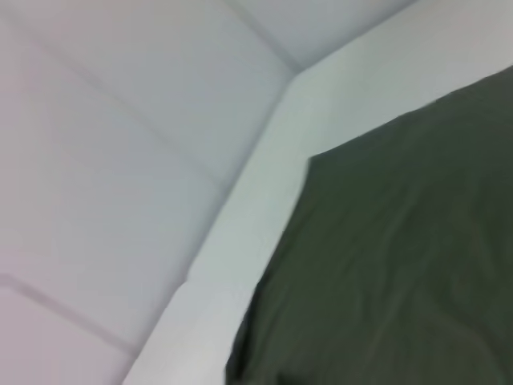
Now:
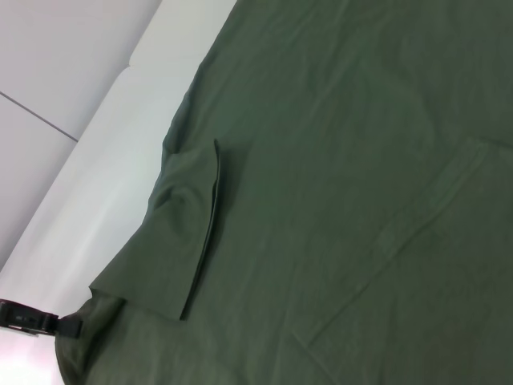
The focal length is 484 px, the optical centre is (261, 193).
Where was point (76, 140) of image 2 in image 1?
[134, 358]
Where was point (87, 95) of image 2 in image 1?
[147, 311]
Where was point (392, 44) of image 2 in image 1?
[444, 278]
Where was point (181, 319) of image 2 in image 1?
out of view
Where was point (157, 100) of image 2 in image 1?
[214, 319]
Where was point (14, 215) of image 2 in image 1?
out of view
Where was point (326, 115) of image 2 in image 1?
[390, 351]
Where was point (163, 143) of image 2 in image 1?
[224, 372]
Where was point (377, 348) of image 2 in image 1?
out of view
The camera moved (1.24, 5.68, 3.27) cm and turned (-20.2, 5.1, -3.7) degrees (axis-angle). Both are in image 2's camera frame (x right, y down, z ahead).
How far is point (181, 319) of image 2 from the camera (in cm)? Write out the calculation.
Same point in image 1: out of view, so can't triangulate
Depth ≈ 44.5 cm
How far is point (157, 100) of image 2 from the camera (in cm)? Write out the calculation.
Same point in image 1: (214, 319)
Lens distortion: small
Without the rotation = (214, 319) rotated by (20.2, -5.1, 3.7) degrees = (169, 141)
Disparity in y = 141 − 100 = 41 px
Pixels from centre = 141 − 193 = -52 px
Depth = (focal length × move down − pixels from centre × move ahead) / disparity = (484 × 5.68 − (-52) × 3.27) / 41 = (2749.12 − (-170.04)) / 41 = 2919.16 / 41 = 71.2 cm
